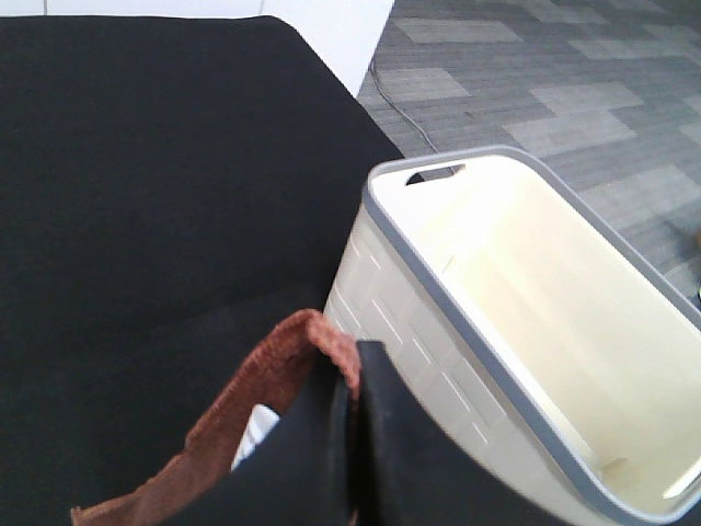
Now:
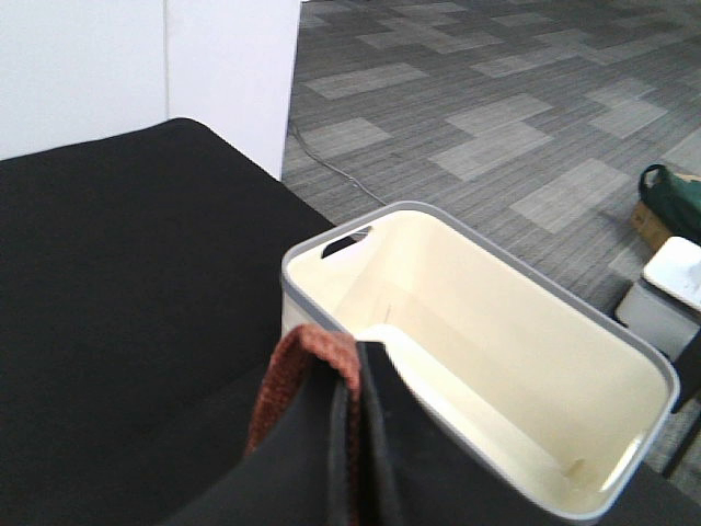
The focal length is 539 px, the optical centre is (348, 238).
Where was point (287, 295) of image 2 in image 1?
[365, 211]
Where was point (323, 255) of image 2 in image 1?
[408, 182]
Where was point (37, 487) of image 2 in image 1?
[75, 340]
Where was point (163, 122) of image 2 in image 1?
[255, 16]
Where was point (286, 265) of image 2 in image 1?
[372, 180]
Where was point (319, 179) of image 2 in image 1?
[386, 121]
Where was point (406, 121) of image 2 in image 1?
[488, 82]
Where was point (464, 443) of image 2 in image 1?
[534, 407]
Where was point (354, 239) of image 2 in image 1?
[442, 174]
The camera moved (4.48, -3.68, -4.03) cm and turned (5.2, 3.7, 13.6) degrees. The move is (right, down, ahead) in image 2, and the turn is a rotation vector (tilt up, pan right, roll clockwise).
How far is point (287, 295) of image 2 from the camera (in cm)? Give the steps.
In image 1: (365, 211)
Lens distortion: small
With the camera's turn undone = (365, 211) rotated by (-5.2, -3.7, -13.6) degrees = (329, 260)
Parallax in x = 329 − 287 = 42 px
Pixels from centre = 329 − 348 = -19 px
Depth = (focal length × move right − pixels from centre × move ahead) / parallax = (539 × 4.48 − (-19) × (-4.03)) / 42 = (2414.72 − 76.57) / 42 = 2338.15 / 42 = 55.7 cm
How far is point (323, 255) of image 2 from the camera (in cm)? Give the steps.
In image 1: (408, 182)
Lens distortion: small
With the camera's turn undone = (408, 182) rotated by (-5.2, -3.7, -13.6) degrees = (364, 223)
Parallax in x = 364 − 323 = 41 px
Pixels from centre = 364 − 348 = 16 px
Depth = (focal length × move right − pixels from centre × move ahead) / parallax = (539 × 4.48 − 16 × (-4.03)) / 41 = (2414.72 − (-64.48)) / 41 = 2479.2 / 41 = 60.5 cm
